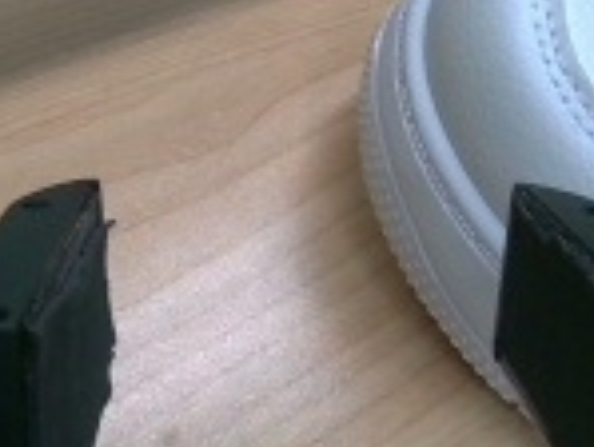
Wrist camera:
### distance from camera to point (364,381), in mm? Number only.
160

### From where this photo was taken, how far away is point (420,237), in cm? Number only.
15.3

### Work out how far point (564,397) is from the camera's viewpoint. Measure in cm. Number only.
9.2

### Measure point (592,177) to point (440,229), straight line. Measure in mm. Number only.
25

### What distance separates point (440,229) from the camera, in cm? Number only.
14.5

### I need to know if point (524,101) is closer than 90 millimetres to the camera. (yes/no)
No.

